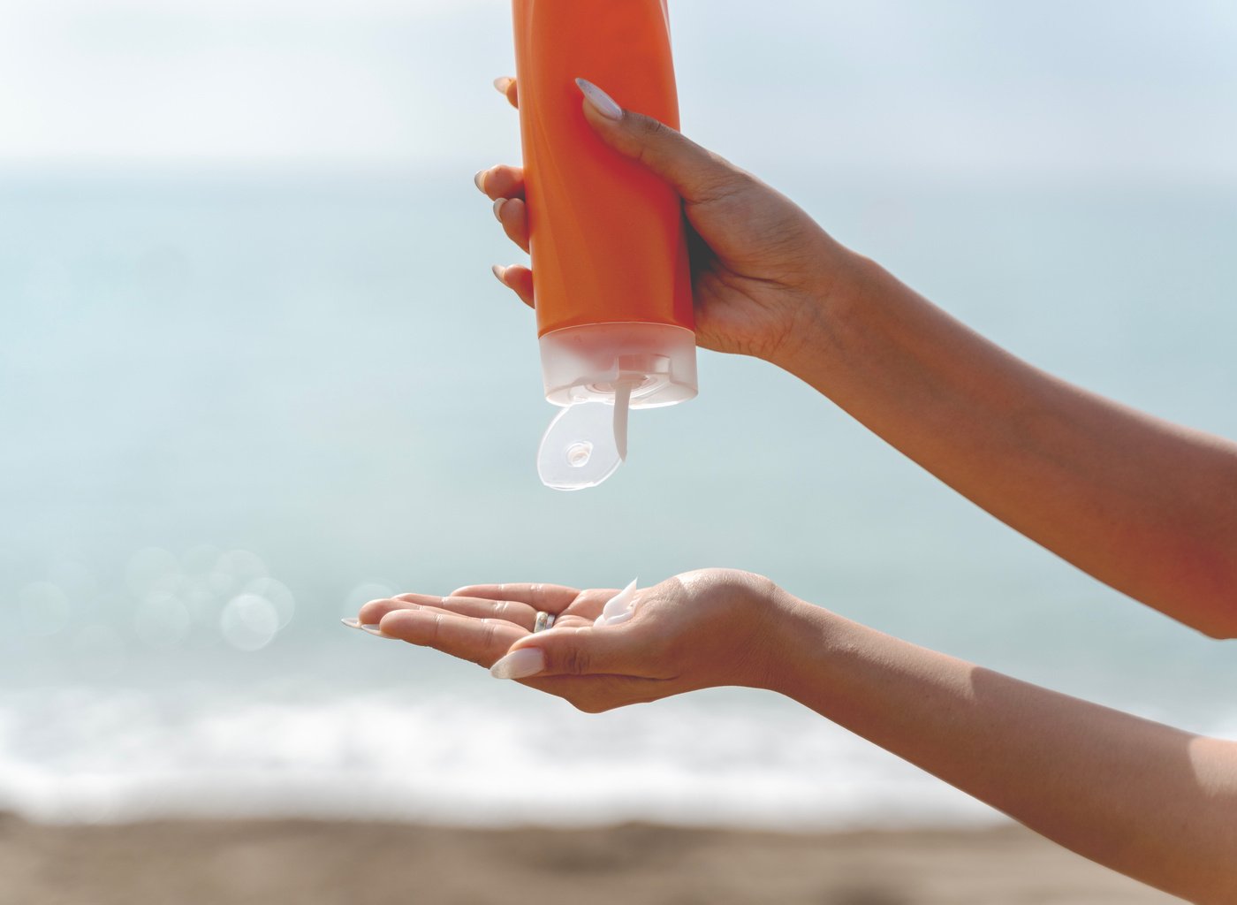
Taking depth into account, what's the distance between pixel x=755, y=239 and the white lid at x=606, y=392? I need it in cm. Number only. 8.8
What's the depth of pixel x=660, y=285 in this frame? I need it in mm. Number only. 611
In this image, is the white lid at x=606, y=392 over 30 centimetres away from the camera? yes
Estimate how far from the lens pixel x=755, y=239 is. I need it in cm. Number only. 65.2
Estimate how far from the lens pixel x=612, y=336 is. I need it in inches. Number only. 23.7
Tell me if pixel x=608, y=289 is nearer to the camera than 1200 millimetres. yes
